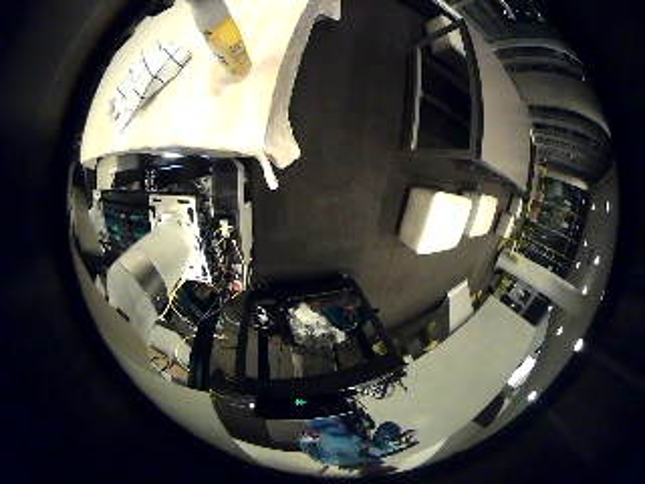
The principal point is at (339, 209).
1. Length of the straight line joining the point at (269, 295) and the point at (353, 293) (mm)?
About 631mm.
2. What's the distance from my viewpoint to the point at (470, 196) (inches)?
Roughly 65.7in from the viewpoint.
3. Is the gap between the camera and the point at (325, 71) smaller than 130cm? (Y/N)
Y
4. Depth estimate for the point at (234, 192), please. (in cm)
Estimated at 56.8cm.
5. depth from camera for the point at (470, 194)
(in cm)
That's 167.3cm.
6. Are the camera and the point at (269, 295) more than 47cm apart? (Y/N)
Y
